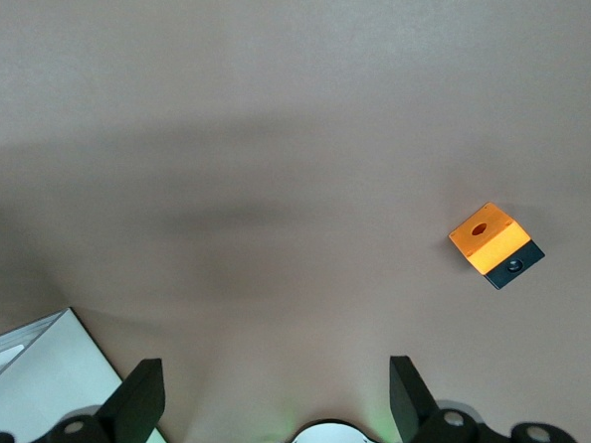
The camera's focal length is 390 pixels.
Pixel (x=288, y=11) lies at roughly 17.5 inches from the camera.
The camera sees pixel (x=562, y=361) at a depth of 23.9 inches.
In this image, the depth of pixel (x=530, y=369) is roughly 24.2 inches.
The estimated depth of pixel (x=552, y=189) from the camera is 19.9 inches.
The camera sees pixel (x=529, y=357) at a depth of 23.9 inches.
